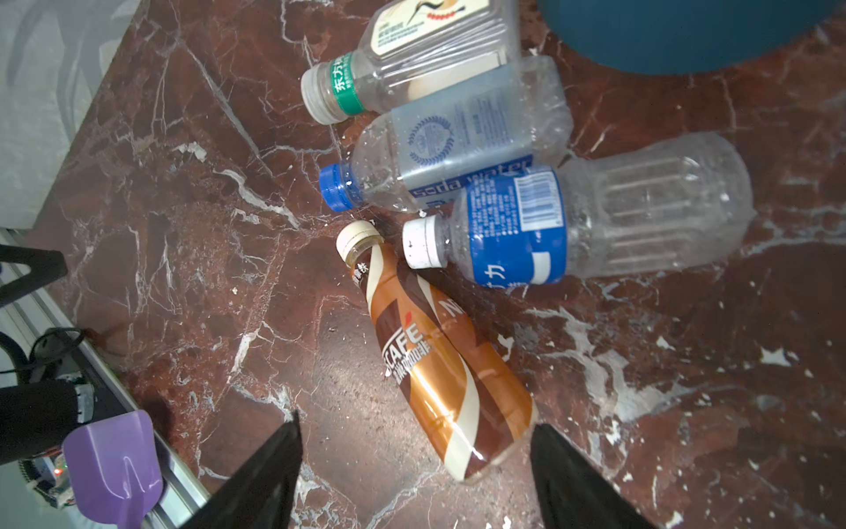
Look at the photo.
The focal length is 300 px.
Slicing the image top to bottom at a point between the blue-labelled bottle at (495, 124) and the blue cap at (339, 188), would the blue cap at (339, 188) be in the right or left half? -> Left.
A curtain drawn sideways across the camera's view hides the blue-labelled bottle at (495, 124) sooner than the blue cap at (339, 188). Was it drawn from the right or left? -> Right.
